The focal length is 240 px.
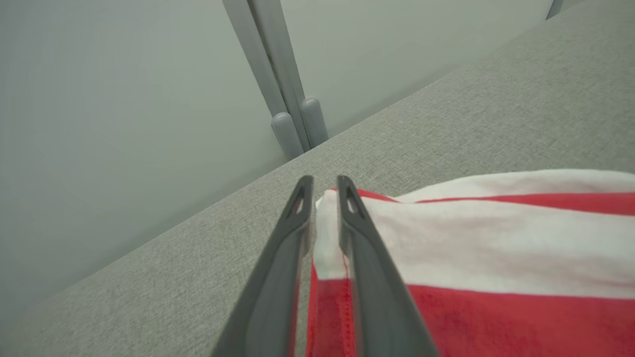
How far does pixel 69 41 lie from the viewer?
234 mm

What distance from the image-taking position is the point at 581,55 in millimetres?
215

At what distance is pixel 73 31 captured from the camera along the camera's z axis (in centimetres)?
23.1

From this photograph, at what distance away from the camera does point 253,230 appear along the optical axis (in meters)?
0.171
